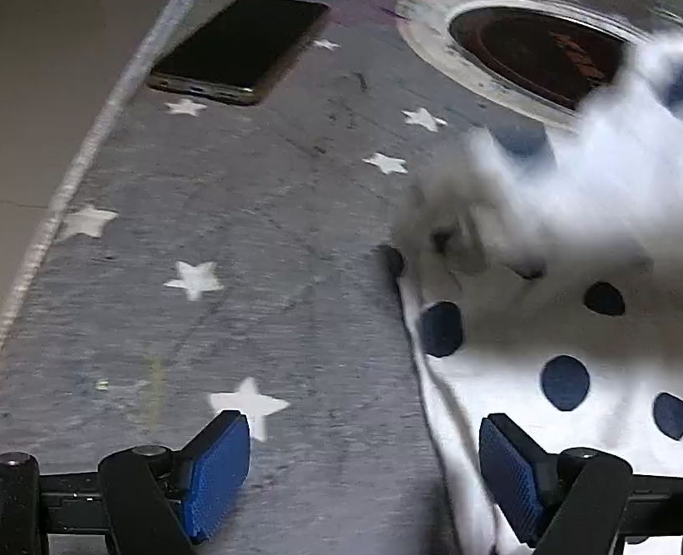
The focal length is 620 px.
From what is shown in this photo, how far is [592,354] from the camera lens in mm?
224

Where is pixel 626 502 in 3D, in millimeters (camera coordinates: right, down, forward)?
(44, 35, 85)

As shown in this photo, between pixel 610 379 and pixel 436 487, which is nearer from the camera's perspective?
pixel 436 487

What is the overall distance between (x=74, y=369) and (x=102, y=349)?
1.4 centimetres

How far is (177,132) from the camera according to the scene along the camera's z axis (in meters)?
0.32

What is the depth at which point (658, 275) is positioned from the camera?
0.828 feet

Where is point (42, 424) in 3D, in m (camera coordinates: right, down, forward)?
(-0.103, 0.050, 0.191)

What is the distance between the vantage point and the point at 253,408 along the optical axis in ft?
0.68

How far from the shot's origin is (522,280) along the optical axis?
23.8 cm

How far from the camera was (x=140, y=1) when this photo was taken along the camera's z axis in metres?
2.16

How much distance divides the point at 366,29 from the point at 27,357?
35.7 cm

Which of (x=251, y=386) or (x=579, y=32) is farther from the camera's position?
(x=579, y=32)

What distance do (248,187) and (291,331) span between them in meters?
0.09

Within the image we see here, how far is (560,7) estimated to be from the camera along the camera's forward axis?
0.59 metres

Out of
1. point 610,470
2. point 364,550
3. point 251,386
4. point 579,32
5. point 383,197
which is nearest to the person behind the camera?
point 610,470

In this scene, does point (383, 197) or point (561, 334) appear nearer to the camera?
point (561, 334)

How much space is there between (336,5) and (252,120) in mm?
213

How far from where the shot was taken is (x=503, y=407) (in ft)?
0.66

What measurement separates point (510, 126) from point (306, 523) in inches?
10.94

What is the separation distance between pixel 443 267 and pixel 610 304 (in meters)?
0.07

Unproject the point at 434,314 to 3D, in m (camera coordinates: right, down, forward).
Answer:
(0.035, 0.014, 0.231)

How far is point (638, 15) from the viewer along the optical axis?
0.62 metres

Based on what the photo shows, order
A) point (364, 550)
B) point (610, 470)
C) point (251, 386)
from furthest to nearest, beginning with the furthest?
point (251, 386), point (364, 550), point (610, 470)
